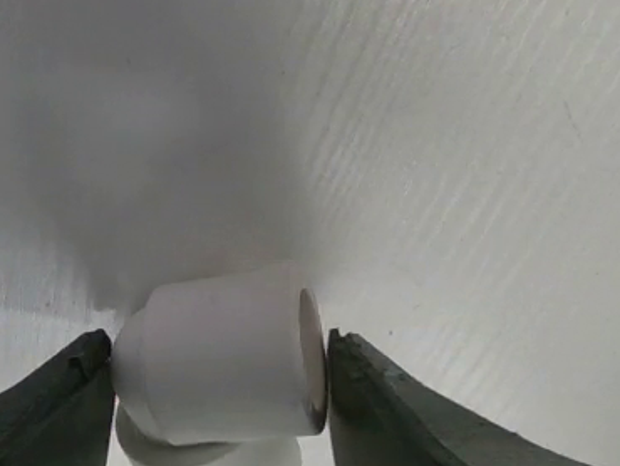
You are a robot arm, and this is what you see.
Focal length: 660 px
(1) i need the depth for the point at (525, 428)
[cm]
Solution: 20.3 cm
(2) Give me the depth of the point at (258, 153). [cm]
Solution: 13.5 cm
(3) In terms of depth, which comes first from the camera: the point at (434, 379) or the point at (458, 461)?
Solution: the point at (458, 461)
(4) For this image, determine the depth of the point at (7, 436). [cm]
Solution: 8.1 cm
(5) What's the range from the camera to the point at (41, 44)? [cm]
Solution: 11.4 cm
(6) Check whether the distance from the camera to the point at (10, 393) exceeds 20 cm.
Solution: no
